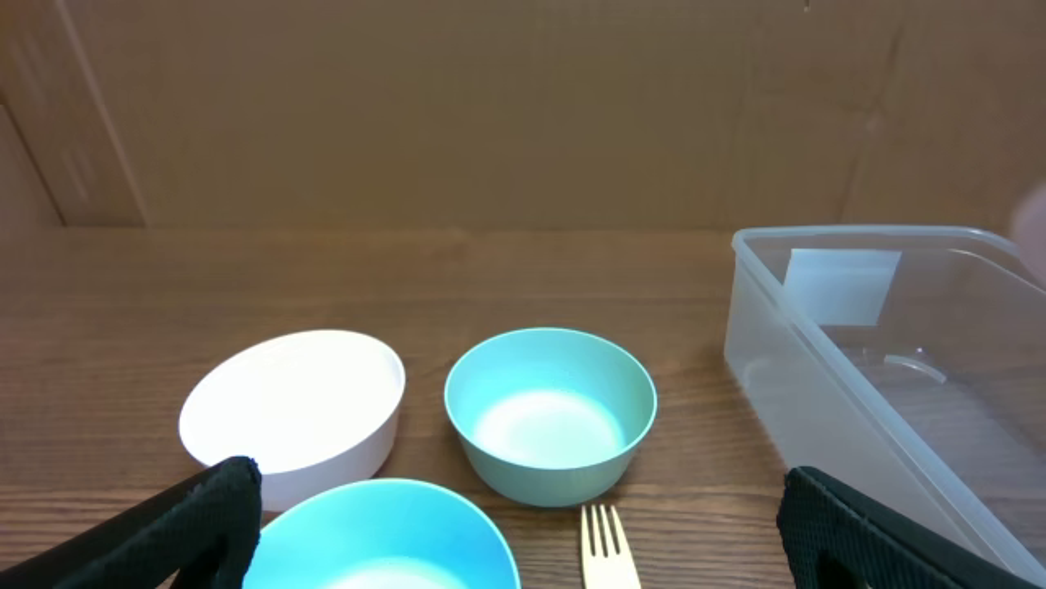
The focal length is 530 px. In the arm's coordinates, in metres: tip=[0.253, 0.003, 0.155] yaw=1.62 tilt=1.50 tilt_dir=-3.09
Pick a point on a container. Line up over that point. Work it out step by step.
Container: at (888, 328)
Where the gripper would land: below the picture
Gap right in the picture: about 0.281 m
Gap up in the picture: about 0.272 m
Picture right, in the arm's axes = (cos(yaw), sin(yaw)) = (cos(1.62), sin(1.62)) = (-0.049, 0.999)
Picture up, in the arm's axes = (-sin(yaw), cos(yaw)) = (-0.999, -0.049)
Move = gap right * picture right + gap up * picture up = 0.281 * (-0.049, 0.999) + 0.272 * (-0.999, -0.049) = (-0.285, 0.267) m
New position = tip + move = (0.253, 0.003) + (-0.285, 0.267) = (-0.032, 0.270) m
Distance to move = sqrt((-0.285)^2 + 0.267^2) = 0.391 m
Lined up before moving (within 0.02 m)? 0.391 >= 0.02, so no
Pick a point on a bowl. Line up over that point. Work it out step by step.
Bowl: at (549, 395)
Where the gripper would land: below the picture
Gap right in the picture: about 0.019 m
Gap up in the picture: about 0.208 m
Picture right, in the arm's axes = (cos(yaw), sin(yaw)) = (cos(1.62), sin(1.62)) = (-0.049, 0.999)
Picture up, in the arm's axes = (-sin(yaw), cos(yaw)) = (-0.999, -0.049)
Move = gap right * picture right + gap up * picture up = 0.019 * (-0.049, 0.999) + 0.208 * (-0.999, -0.049) = (-0.209, 0.009) m
New position = tip + move = (0.253, 0.003) + (-0.209, 0.009) = (0.044, 0.012) m
Distance to move = sqrt((-0.209)^2 + 0.009^2) = 0.209 m
Lined up before moving (within 0.02 m)? 0.209 >= 0.02, so no
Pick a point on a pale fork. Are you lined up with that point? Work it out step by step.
Pale fork: at (615, 557)
Where the gripper would land: below the picture
Gap right in the picture: about 0.048 m
Gap up in the picture: about 0.095 m
Picture right, in the arm's axes = (cos(yaw), sin(yaw)) = (cos(1.62), sin(1.62)) = (-0.049, 0.999)
Picture up, in the arm's axes = (-sin(yaw), cos(yaw)) = (-0.999, -0.049)
Move = gap right * picture right + gap up * picture up = 0.048 * (-0.049, 0.999) + 0.095 * (-0.999, -0.049) = (-0.097, 0.043) m
New position = tip + move = (0.253, 0.003) + (-0.097, 0.043) = (0.156, 0.046) m
Distance to move = sqrt((-0.097)^2 + 0.043^2) = 0.106 m
Lined up (within 0.02 m)? 0.106 >= 0.02, so no
